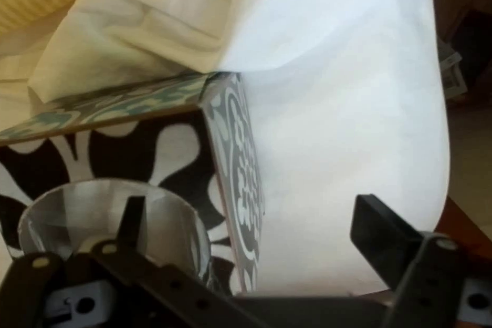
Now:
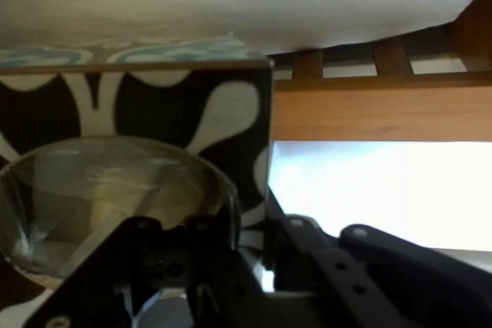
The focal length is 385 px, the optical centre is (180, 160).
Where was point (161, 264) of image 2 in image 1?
on the gripper
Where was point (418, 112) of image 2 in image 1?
out of view
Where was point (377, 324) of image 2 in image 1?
on the gripper
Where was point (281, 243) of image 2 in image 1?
on the gripper
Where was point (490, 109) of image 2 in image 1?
out of view
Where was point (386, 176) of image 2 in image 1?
out of view
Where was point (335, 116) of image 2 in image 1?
out of view
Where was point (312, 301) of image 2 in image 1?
on the gripper
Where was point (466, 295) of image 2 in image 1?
on the gripper
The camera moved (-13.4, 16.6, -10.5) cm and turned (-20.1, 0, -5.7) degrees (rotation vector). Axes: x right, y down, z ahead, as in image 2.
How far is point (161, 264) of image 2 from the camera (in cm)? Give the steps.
Match in image 1: it moves with the camera, so can't triangulate
Estimated depth ≈ 10.6 cm
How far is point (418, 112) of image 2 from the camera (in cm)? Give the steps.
Match in image 1: out of view, so can't triangulate
Estimated depth ≈ 37.9 cm
